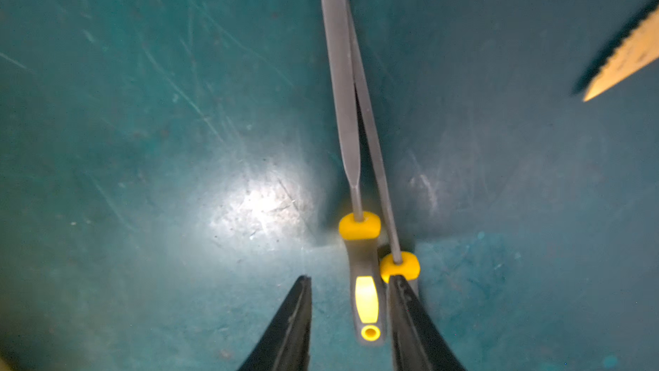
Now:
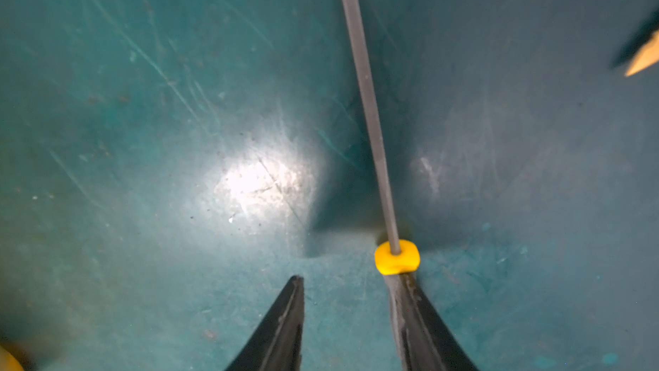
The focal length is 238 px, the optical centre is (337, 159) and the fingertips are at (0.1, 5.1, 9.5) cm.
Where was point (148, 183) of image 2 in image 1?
[178, 206]
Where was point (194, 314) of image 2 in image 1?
[211, 333]
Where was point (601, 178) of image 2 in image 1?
[577, 188]
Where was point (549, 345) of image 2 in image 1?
[551, 350]
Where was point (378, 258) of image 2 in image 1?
[382, 268]
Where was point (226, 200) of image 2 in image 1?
[248, 219]
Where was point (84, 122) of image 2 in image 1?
[127, 154]
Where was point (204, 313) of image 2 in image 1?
[221, 331]
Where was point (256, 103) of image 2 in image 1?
[278, 133]
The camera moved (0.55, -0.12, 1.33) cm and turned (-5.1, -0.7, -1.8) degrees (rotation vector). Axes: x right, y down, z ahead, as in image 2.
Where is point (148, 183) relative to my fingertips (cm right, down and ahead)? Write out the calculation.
Match in image 1: (178, 206)
Lens distortion: small
With the camera's turn undone = (178, 206) rotated by (5.1, 0.7, 1.8) degrees = (183, 179)
Disparity in x = 183 - 148 = 35 px
Pixels from centre = 183 - 337 = -154 px
Depth = (focal length * move right - pixels from centre * move ahead) / disparity = (238 * 0.55 - (-154) * 1.33) / 35 = (130.9 - (-204.82)) / 35 = 335.72 / 35 = 9.6 cm
Right of the camera = (x - centre x) * depth / focal length = (148 - 337) * 9.6 / 238 = -7.6 cm
Down from the camera = (y - centre y) * depth / focal length = (183 - 159) * 9.6 / 238 = 1.0 cm
Offset = (right, down, depth) - fingertips = (-7.6, 1.0, 9.6) - (0.1, 5.1, 9.5) = (-7.7, -4.1, 0.1) cm
If I closed now, would that point be between the fingertips? no
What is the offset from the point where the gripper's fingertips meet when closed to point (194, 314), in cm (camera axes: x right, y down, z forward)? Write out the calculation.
Match in image 1: (211, 333)
Lens distortion: small
With the camera's turn undone = (211, 333) rotated by (5.1, 0.7, 1.8) degrees = (217, 298)
Disparity in x = 217 - 194 = 23 px
Pixels from centre = 217 - 337 = -120 px
Depth = (focal length * move right - pixels from centre * move ahead) / disparity = (238 * 0.55 - (-120) * 1.33) / 23 = (130.9 - (-159.6)) / 23 = 290.5 / 23 = 12.6 cm
Right of the camera ~ -7.6 cm
Down from the camera ~ 7.6 cm
Offset = (right, down, depth) - fingertips = (-7.6, 7.6, 12.6) - (0.1, 5.1, 9.5) = (-7.7, 2.5, 3.1) cm
If I closed now, would that point be between the fingertips? no
